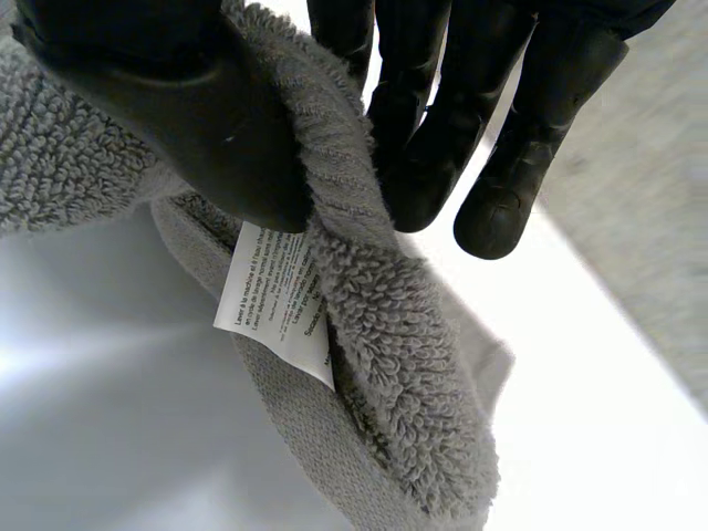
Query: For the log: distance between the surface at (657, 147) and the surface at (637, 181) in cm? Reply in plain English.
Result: I'd say 4.6cm.
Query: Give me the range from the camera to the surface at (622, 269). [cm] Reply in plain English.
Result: Roughly 59.6cm.
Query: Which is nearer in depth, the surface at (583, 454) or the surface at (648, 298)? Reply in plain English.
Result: The surface at (583, 454) is nearer.
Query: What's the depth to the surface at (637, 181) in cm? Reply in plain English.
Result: 56.2cm, roughly.
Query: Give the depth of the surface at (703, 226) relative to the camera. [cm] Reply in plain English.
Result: Depth: 53.2cm.
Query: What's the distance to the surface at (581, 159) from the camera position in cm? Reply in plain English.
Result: Maybe 59.6cm.
